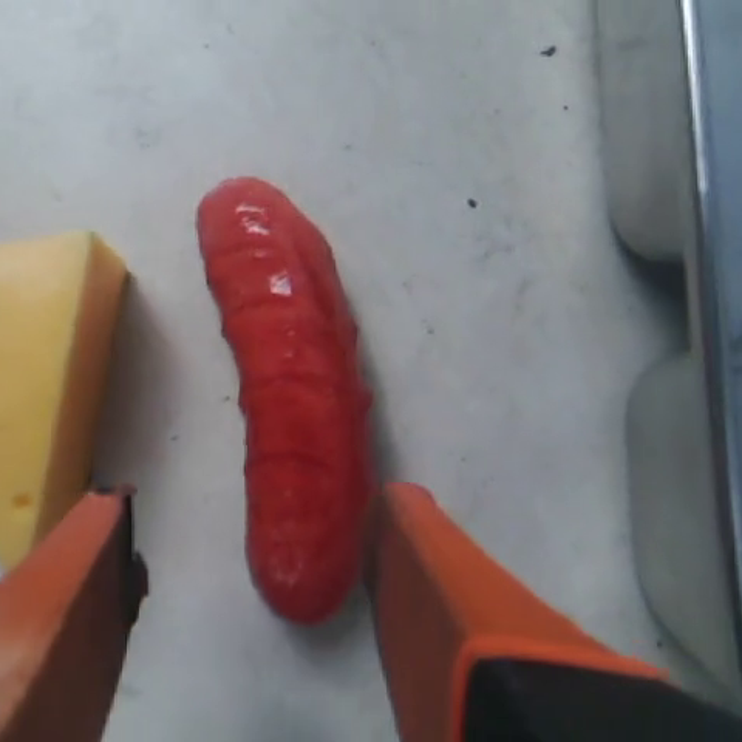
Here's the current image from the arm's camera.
delta to the sausage located at (x=285, y=418) (gripper frame):
6 mm to the right, 3 mm up, 36 mm forward
